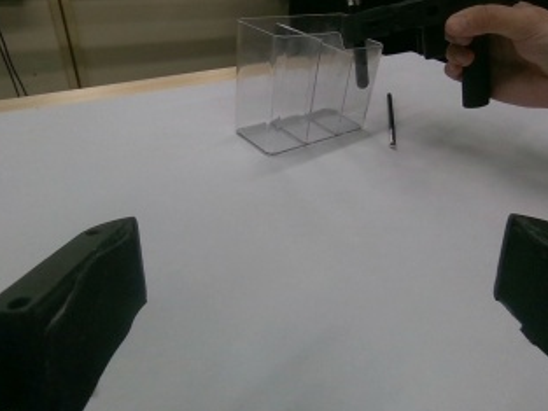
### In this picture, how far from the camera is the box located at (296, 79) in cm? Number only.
30.5

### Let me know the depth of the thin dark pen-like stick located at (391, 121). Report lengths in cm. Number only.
41.2

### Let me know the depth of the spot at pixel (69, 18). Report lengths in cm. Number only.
126.9

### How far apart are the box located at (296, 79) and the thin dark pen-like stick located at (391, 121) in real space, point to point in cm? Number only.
15.3

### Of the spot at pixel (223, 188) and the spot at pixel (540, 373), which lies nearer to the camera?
spot at pixel (540, 373)

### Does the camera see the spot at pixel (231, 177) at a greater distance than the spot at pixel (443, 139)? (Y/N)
N

